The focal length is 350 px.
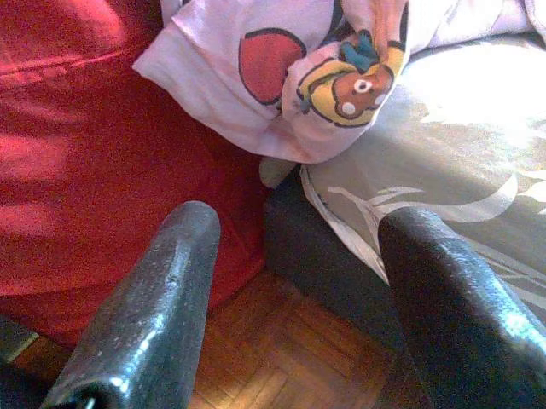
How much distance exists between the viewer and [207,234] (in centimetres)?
8.6

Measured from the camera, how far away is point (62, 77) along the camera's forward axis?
247 millimetres

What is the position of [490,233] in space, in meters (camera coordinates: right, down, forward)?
(0.169, 0.025, 0.265)

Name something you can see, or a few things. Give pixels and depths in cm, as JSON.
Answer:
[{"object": "parquet floor", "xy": [281, 349], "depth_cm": 56.1}]

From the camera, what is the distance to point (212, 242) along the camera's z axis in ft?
0.298

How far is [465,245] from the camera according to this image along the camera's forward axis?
0.245ft

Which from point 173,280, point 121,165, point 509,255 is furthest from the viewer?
point 121,165

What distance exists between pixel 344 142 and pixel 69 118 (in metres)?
0.221

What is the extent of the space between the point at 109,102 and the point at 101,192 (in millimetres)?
90

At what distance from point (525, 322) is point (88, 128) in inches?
12.35

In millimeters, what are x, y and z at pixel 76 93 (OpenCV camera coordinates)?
(-151, -83, 262)

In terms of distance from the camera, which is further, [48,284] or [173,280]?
[48,284]

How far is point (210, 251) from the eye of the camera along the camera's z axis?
86 millimetres

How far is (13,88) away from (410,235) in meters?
0.268

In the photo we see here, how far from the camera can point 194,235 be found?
79mm

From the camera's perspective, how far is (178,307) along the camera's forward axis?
6.2cm

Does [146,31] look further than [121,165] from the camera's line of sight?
No

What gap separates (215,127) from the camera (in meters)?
0.320
